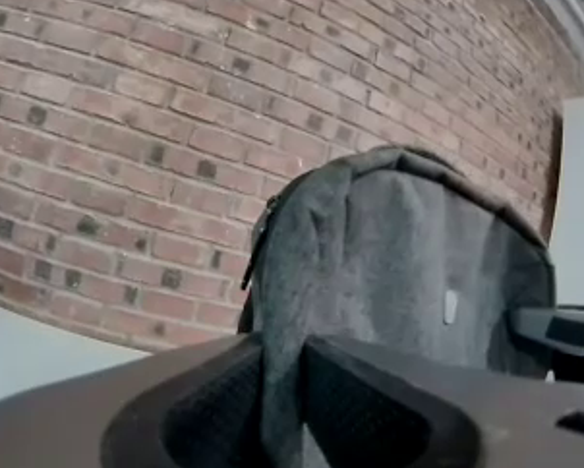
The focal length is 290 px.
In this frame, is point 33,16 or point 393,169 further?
point 33,16

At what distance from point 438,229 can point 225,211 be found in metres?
0.486

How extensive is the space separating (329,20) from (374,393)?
0.775m

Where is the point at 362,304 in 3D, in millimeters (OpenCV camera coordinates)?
(34, 35, 141)

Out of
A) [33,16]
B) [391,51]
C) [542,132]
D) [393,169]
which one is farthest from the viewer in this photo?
[542,132]

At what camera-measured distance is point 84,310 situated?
1.718 feet

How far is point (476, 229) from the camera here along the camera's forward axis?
7.65 inches

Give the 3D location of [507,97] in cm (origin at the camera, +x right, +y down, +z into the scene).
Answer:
(81.2, -47.9, 87.6)

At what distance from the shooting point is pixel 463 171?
82.2cm

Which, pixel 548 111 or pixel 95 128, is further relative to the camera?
pixel 548 111

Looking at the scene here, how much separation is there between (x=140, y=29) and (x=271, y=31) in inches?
11.35

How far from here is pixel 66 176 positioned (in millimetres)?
473

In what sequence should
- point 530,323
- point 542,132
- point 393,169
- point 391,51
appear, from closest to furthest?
point 393,169 → point 530,323 → point 391,51 → point 542,132

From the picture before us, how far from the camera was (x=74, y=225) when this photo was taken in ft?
1.618

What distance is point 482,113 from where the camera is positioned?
828 millimetres

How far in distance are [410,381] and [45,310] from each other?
2.277ft

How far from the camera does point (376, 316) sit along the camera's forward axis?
0.470ft

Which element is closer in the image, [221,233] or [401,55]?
[221,233]

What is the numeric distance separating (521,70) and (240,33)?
1.130m

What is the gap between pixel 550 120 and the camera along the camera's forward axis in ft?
3.322

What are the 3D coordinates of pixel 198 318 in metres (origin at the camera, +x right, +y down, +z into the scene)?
(-0.199, 0.184, 0.610)

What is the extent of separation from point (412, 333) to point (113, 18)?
2.347ft

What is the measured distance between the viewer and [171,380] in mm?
71
